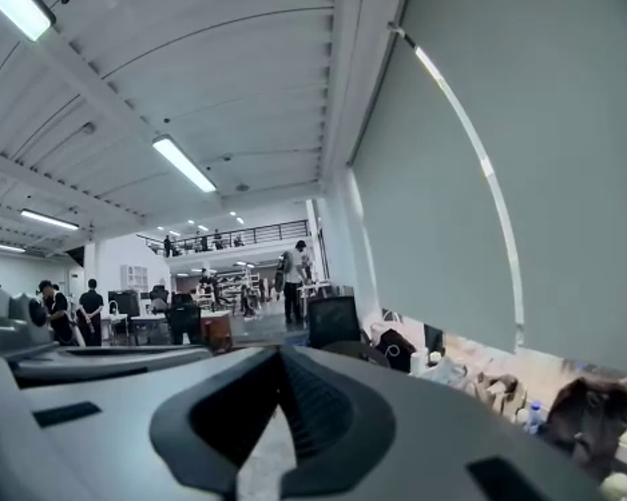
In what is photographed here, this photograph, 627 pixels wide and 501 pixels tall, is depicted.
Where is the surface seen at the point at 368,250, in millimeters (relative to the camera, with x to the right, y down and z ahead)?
(652, 1, 2405)

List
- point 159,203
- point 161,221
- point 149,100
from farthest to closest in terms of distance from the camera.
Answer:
point 161,221 → point 159,203 → point 149,100

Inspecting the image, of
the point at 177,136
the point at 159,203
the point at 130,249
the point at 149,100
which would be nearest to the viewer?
the point at 149,100

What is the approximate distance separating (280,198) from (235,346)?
258.7 cm

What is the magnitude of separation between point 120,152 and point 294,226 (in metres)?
3.548

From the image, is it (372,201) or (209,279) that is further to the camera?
(209,279)

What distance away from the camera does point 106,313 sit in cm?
292.1

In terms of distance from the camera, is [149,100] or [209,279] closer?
[149,100]

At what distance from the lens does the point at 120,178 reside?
1.933 metres

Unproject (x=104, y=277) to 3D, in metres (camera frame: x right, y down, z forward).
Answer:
(-4.584, 0.641, 3.070)

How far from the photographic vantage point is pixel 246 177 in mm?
2852

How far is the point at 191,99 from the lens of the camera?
1.316 meters

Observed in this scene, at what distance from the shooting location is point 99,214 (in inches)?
97.00

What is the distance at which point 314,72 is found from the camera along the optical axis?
1.408 m

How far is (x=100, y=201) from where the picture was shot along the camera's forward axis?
2.156 metres

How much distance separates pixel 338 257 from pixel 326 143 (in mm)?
1680

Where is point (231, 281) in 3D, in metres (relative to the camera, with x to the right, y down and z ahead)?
(-1.847, 0.717, 4.335)

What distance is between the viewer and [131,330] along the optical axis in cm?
308.4

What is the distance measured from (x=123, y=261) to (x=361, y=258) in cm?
513.3

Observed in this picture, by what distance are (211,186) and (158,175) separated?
0.864 meters

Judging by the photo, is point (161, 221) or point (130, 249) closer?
point (161, 221)

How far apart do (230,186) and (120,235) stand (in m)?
2.818

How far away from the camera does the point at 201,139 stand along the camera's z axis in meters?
1.835
